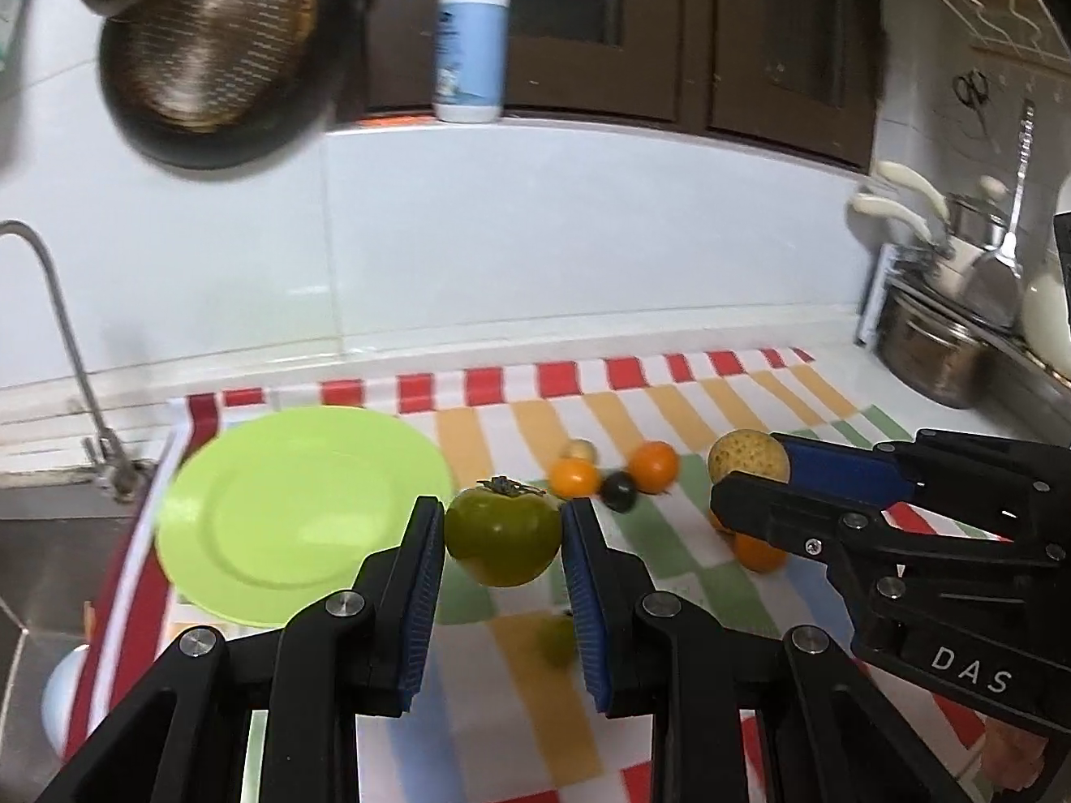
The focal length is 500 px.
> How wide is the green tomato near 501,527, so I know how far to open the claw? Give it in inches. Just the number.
1.1
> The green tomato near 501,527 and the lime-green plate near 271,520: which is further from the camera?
lime-green plate
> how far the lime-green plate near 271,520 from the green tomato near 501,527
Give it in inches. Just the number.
10.4
